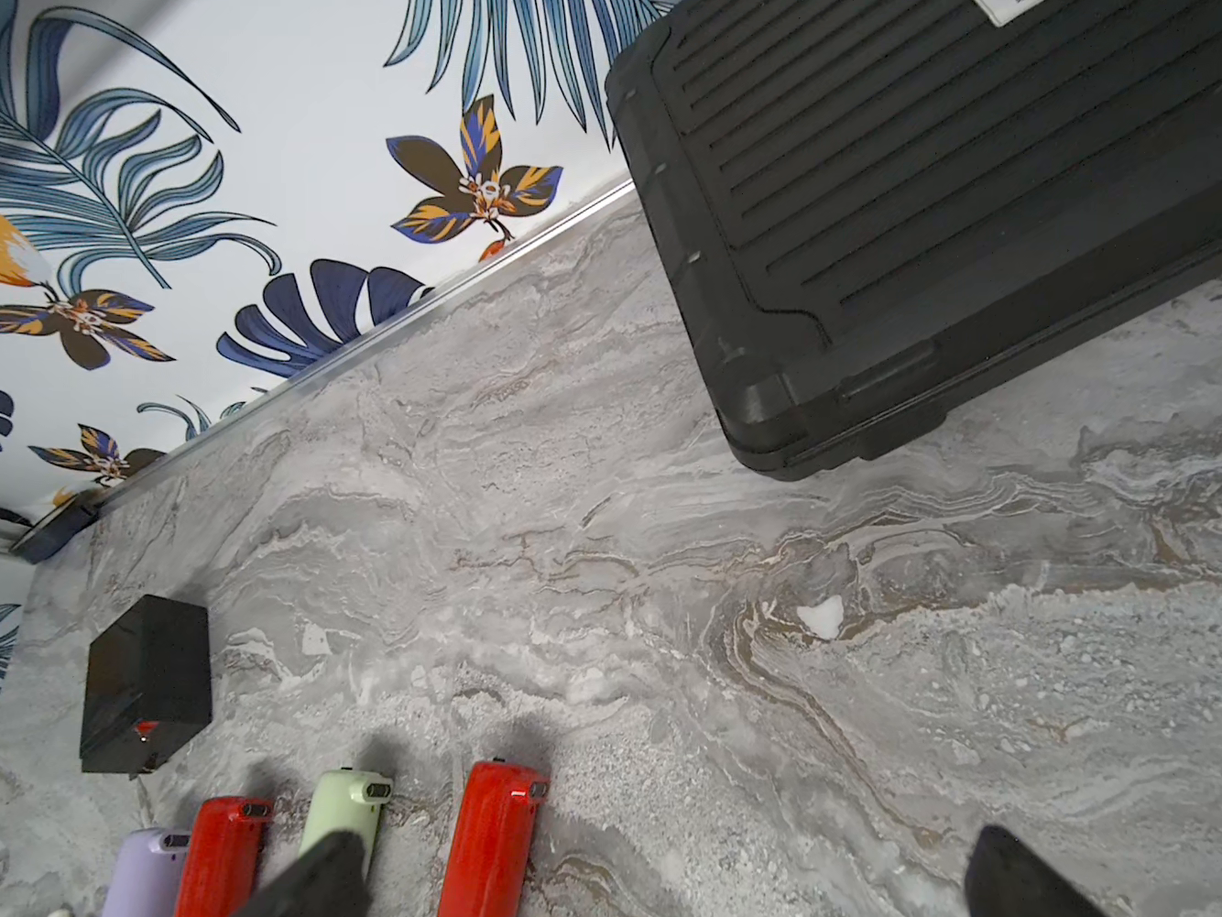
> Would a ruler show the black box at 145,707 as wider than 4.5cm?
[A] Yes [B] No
[A] Yes
